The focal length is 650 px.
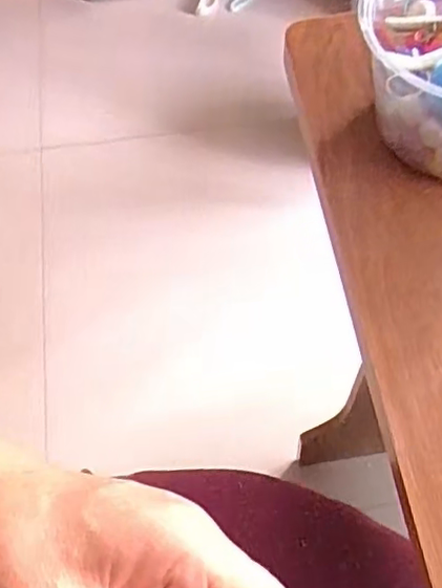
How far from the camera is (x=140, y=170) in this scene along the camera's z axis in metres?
1.250

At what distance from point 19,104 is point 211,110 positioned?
39.3 cm

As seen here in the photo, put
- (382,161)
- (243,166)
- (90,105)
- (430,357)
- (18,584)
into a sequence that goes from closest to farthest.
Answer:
(18,584), (430,357), (382,161), (243,166), (90,105)

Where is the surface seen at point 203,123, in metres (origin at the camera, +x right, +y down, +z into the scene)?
(-0.033, -0.330, 1.317)

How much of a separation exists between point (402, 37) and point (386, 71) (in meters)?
0.032

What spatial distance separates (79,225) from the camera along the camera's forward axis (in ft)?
4.220

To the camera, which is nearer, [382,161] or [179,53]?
[382,161]

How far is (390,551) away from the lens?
1.215ft

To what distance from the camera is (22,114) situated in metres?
1.384

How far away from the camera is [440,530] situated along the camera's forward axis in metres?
0.236

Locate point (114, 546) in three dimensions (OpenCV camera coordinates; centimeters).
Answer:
(-3.0, 7.2, 18.0)

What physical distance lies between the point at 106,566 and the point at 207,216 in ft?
3.457

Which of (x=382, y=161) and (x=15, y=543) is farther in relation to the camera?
(x=382, y=161)

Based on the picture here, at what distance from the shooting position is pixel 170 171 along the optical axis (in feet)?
4.053

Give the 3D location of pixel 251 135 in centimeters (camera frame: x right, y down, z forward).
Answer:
(5.9, -29.3, 125.6)

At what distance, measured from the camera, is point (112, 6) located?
1.494 m

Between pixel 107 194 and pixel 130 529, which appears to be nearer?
pixel 130 529

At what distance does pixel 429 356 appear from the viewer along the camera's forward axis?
0.899 ft

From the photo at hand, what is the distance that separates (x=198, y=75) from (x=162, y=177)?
0.311m

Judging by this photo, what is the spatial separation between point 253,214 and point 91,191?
0.314 metres

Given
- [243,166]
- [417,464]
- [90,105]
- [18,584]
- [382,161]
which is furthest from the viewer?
[90,105]

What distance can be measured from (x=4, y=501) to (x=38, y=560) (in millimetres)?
22

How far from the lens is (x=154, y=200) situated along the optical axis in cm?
123.7
